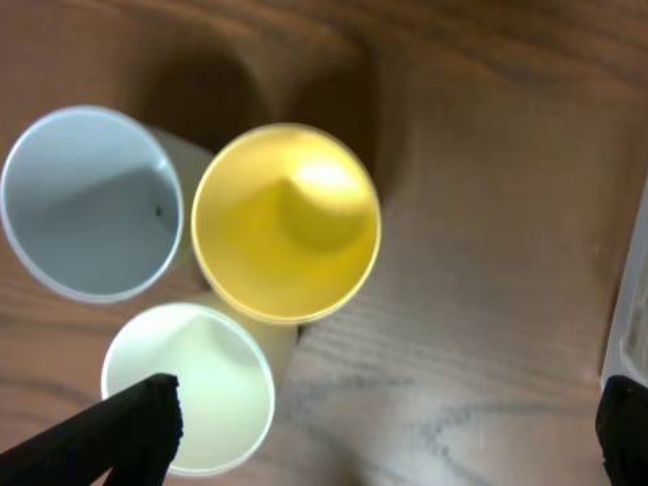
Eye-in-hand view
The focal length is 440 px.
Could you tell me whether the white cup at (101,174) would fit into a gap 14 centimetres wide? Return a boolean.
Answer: true
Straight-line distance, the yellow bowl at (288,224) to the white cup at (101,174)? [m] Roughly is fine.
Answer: 0.10 metres
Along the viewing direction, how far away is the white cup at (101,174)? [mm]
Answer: 220 millimetres
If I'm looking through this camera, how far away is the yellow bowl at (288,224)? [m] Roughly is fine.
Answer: 0.25 metres
